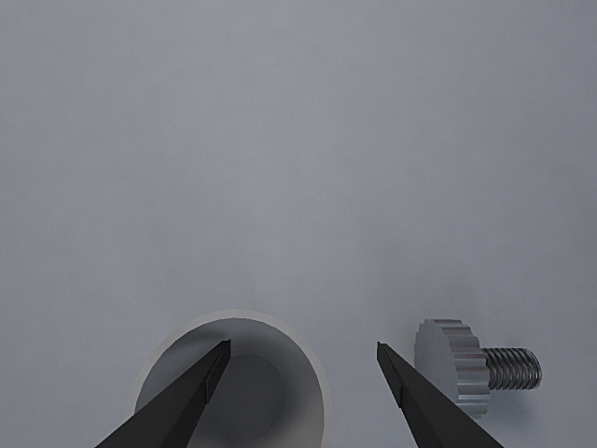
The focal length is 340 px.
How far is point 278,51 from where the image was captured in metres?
0.28

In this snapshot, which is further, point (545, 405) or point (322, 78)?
point (322, 78)

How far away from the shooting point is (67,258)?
0.20 meters

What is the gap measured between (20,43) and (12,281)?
0.19 metres

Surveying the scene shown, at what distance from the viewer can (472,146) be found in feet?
0.84

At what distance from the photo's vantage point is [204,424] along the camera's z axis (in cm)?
16.3

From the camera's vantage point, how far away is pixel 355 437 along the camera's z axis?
17.8 cm

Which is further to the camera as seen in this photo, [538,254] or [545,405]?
[538,254]

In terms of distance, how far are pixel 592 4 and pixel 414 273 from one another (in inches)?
13.46

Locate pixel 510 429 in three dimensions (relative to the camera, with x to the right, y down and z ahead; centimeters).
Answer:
(11.4, 11.1, 18.4)

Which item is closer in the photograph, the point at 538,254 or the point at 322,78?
the point at 538,254

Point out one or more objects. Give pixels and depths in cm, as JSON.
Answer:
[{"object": "bolt", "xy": [465, 365], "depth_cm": 15.1}]

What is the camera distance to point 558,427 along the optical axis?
186 millimetres

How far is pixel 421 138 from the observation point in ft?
0.83

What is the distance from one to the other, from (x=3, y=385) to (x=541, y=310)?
304 millimetres

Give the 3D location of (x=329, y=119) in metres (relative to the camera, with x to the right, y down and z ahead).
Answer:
(0.023, -0.077, 0.254)

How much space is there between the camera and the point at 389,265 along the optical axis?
0.21 metres

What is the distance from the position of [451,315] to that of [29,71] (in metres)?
0.34
